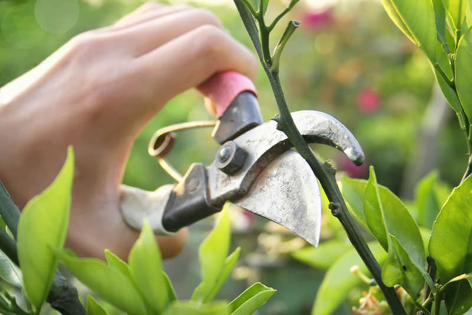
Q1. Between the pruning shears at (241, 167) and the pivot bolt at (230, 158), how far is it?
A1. 0.8 centimetres

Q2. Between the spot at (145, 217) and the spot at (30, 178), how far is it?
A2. 6.5 centimetres

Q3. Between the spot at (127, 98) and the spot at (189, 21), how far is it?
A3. 6.4 centimetres

